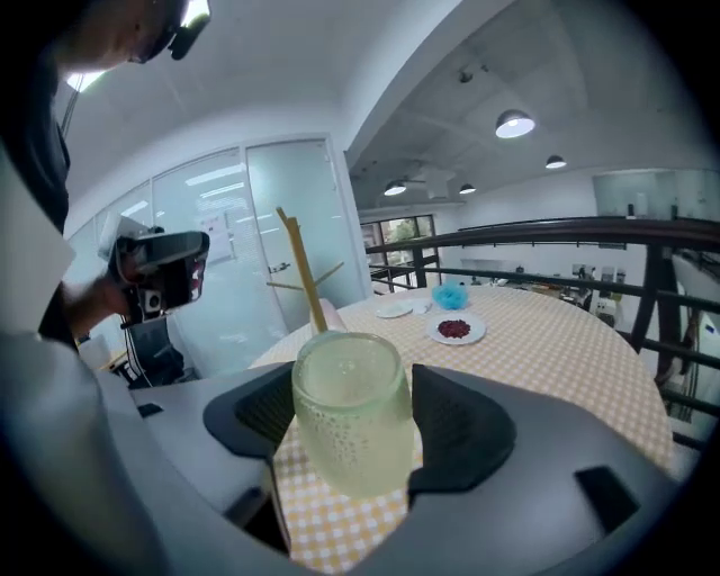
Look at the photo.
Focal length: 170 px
How much greater is the camera distance to the spot at 416,176 than to the spot at 273,134? -> 264 cm.
How far would I have to move to get from the spot at 440,210 to the spot at 452,142 in a straight line? -> 336 cm.
How far is the spot at 419,252 from where the picture was taken? -> 130 cm.
What's the depth of the spot at 440,210 in this frame? -> 641 cm.
In this picture, how far from the camera is the spot at 228,293? -> 148 cm.
